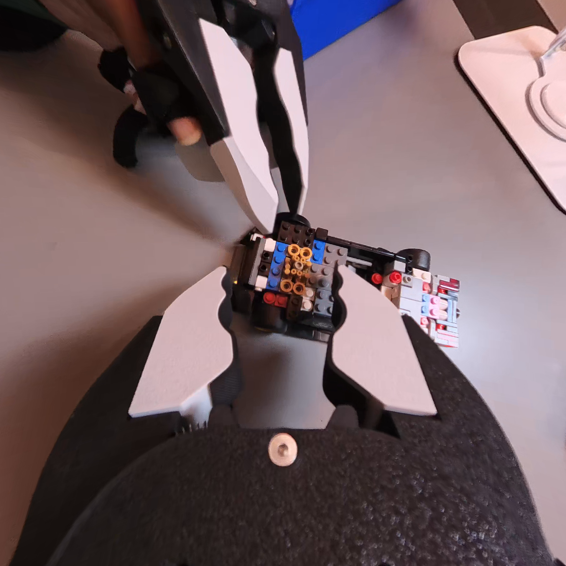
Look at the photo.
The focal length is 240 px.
Question: Judging from the image, how far is the spot at (53, 382) from the blue bin seen at (321, 27)?
A. 335 millimeters
B. 471 millimeters
Answer: A

Question: Depth check: is the spot at (399, 397) in front of the blue bin seen at (321, 27) from the camera's point of view?
A. No
B. Yes
Answer: B

Question: depth of the spot at (428, 320)
A. 162 millimeters
B. 297 millimeters
C. 545 millimeters
Answer: A

